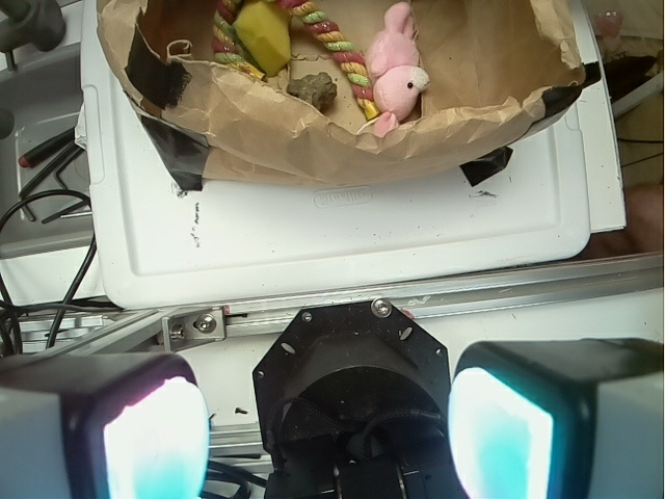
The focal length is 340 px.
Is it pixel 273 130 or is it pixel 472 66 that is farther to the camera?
pixel 472 66

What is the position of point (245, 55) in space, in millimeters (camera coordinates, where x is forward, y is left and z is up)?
(265, 56, 157)

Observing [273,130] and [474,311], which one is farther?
[474,311]

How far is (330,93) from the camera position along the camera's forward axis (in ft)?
0.856

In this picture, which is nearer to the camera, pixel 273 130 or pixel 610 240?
pixel 273 130

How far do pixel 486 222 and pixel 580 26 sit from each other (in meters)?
0.204

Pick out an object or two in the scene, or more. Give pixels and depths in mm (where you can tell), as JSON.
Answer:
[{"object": "brown paper bag", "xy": [313, 136], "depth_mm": 153}, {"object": "white tray", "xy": [343, 230], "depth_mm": 289}, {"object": "pink plush toy", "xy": [397, 64], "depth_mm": 250}, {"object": "yellow sponge", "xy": [262, 34], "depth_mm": 245}, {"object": "striped rope", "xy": [338, 50]}]

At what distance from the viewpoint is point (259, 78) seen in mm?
270

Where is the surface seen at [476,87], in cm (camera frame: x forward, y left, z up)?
(27.7, -13.4, 13.8)

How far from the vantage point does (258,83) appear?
0.148 metres

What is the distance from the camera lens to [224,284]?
0.292m

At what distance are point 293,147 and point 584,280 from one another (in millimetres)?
281

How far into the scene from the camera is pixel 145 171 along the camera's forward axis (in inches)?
11.70

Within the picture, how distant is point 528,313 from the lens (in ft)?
0.942

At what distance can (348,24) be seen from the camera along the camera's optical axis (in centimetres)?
28.0

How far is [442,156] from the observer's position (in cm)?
17.3

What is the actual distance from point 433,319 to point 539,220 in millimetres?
124

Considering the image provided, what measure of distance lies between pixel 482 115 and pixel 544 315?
0.216 meters
